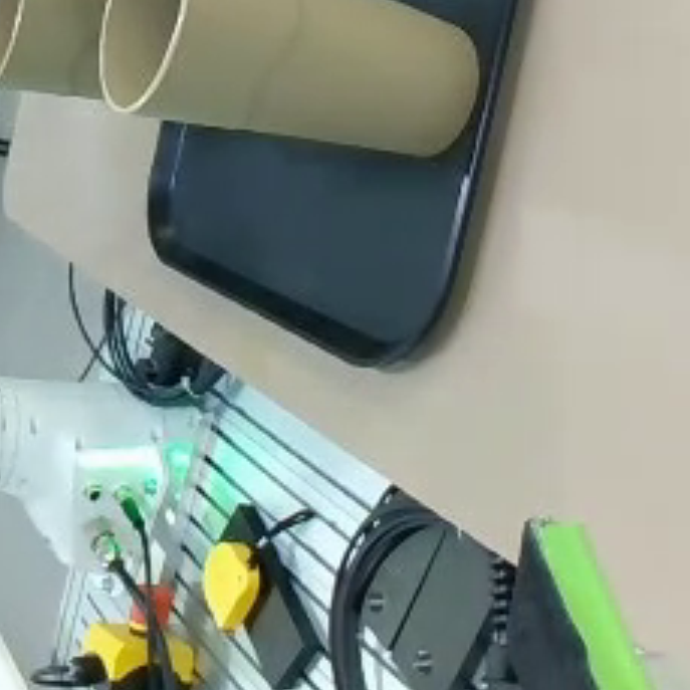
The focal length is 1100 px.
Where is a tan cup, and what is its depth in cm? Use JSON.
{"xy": [230, 34], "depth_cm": 42.3}
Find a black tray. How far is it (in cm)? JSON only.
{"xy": [338, 242], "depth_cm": 57.9}
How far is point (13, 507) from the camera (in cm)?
356.5
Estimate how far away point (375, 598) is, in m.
0.713
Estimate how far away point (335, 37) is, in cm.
44.9
